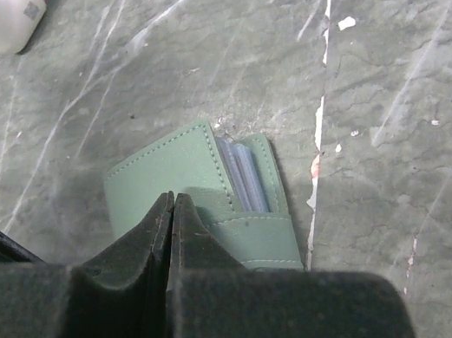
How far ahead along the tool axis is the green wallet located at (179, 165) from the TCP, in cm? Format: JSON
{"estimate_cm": 1.4}

